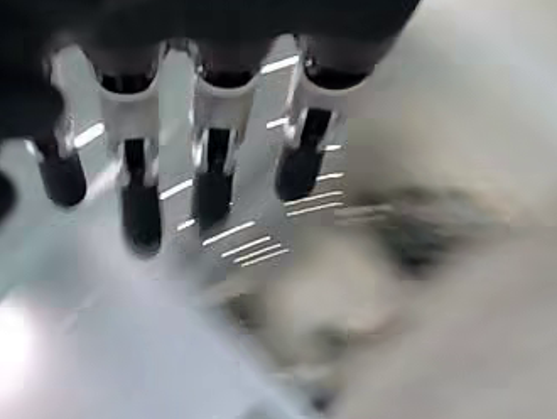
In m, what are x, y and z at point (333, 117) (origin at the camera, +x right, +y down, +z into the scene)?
(0.013, -0.023, 0.146)

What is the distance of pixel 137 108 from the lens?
0.464ft

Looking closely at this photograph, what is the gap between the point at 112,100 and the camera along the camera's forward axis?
0.138 metres

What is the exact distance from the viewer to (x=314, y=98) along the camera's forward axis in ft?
0.455

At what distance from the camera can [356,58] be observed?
107mm

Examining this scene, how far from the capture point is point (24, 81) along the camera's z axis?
0.060 meters

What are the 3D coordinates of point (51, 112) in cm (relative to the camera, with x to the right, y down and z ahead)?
(-2.8, -1.2, 6.5)

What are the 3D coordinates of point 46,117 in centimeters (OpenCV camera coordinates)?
(-2.9, -1.2, 6.4)

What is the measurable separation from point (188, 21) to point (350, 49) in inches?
1.30

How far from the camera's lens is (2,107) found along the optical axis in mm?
59

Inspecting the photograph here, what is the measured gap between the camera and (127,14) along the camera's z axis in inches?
3.03

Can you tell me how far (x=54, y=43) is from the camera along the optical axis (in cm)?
6.2

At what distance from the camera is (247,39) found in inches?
3.46
